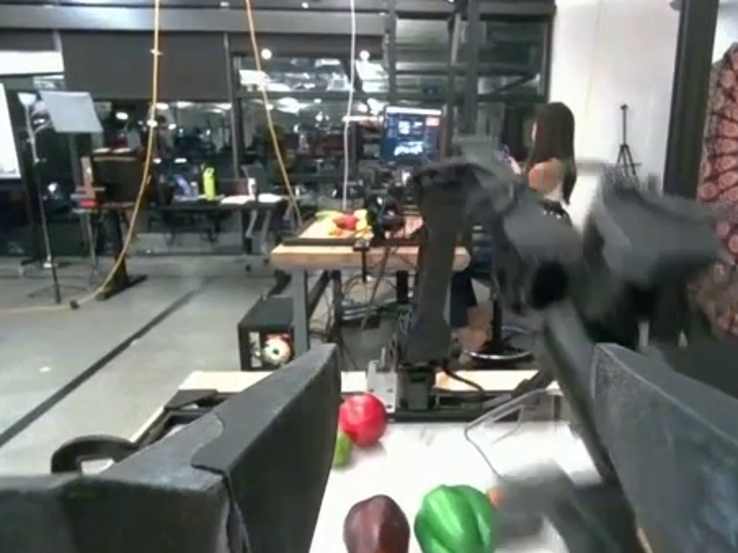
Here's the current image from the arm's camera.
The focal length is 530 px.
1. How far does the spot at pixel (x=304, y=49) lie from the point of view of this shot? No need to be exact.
453 centimeters.
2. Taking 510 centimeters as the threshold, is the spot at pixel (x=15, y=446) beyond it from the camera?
no
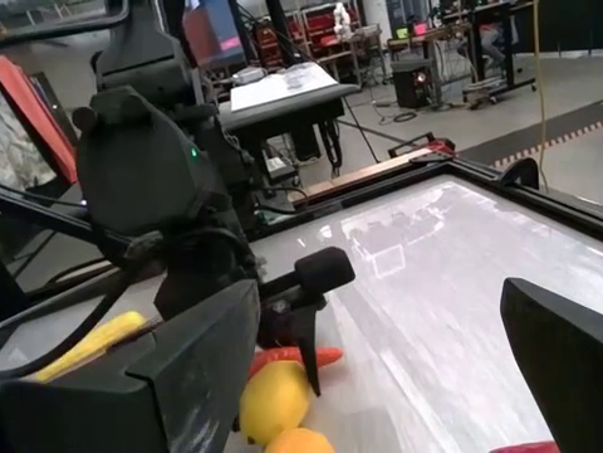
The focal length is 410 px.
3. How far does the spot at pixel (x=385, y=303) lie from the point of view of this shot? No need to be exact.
42 centimeters.
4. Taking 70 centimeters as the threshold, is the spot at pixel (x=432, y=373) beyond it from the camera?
no
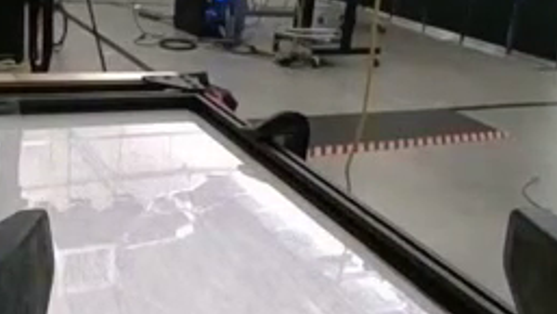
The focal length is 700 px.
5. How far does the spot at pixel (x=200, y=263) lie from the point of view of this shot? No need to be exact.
48 centimeters.
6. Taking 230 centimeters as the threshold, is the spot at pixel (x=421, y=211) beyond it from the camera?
yes
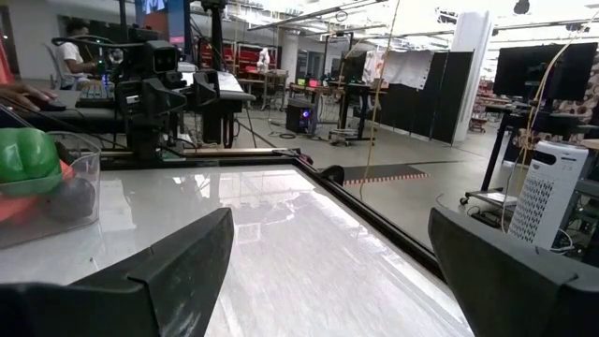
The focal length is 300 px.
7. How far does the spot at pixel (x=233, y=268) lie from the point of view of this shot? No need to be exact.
38 centimeters.
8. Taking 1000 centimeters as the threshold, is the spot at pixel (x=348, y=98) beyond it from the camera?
no
